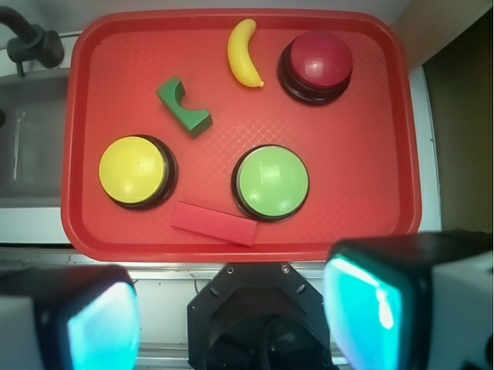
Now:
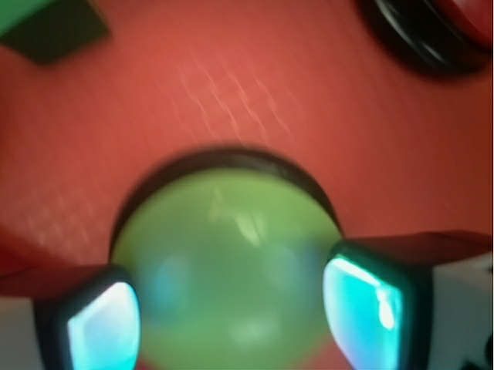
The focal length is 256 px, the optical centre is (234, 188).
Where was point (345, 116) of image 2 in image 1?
[296, 127]
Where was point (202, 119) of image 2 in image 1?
[247, 142]
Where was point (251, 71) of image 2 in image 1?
[259, 122]
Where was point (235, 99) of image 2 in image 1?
[256, 132]
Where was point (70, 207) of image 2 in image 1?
[210, 183]
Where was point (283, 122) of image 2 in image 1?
[275, 136]
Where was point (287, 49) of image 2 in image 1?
[269, 111]
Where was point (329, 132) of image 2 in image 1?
[292, 134]
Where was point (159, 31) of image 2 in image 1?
[226, 118]
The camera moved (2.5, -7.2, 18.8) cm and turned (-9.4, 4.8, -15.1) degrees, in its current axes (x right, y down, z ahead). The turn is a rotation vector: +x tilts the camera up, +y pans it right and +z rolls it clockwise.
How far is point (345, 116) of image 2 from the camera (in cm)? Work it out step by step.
Match in image 1: (296, 127)
Lens distortion: small
Without the rotation = (296, 127) rotated by (9.4, -4.8, 15.1) degrees = (296, 99)
Disparity in x = 296 - 345 = -49 px
Pixels from centre = 296 - 234 = 62 px
Depth = (focal length * move right - pixels from centre * move ahead) / disparity = (256 * 2.5 - 62 * 18.8) / (-49) = (640 - 1165.6) / (-49) = -525.6 / (-49) = 10.7 cm
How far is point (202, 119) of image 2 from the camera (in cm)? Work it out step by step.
Match in image 1: (247, 142)
Lens distortion: small
Without the rotation = (247, 142) rotated by (9.4, -4.8, 15.1) degrees = (244, 100)
Disparity in x = 244 - 202 = 42 px
Pixels from centre = 244 - 234 = 10 px
Depth = (focal length * move right - pixels from centre * move ahead) / disparity = (256 * 2.5 - 10 * 18.8) / 42 = (640 - 188) / 42 = 452 / 42 = 10.8 cm
